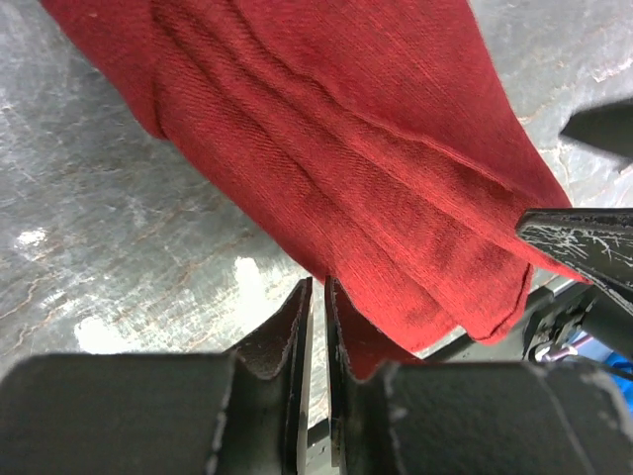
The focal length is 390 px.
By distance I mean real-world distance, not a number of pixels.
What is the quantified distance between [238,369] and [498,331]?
180mm

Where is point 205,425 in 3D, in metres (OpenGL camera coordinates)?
(-0.011, -0.017, -0.036)

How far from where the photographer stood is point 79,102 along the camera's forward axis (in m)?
0.095

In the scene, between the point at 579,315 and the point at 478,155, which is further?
the point at 579,315

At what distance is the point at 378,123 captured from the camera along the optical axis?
118 millimetres

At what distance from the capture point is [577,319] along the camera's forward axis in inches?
15.43

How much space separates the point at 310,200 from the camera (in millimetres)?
125

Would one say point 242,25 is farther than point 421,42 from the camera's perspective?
No

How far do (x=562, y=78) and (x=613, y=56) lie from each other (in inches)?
1.73

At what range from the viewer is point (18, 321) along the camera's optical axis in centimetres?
11.4

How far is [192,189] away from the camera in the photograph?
0.122 meters

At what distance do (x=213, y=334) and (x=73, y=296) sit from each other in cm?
5.5

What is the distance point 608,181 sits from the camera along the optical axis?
0.296 metres

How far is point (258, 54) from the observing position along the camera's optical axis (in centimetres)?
9.8

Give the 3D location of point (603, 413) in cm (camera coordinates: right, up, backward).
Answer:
(2.3, -1.4, -3.2)

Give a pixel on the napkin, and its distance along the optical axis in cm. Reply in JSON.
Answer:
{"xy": [376, 148], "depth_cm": 12.4}

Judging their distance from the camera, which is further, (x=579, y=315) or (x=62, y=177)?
(x=579, y=315)

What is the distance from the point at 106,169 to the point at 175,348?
0.254ft
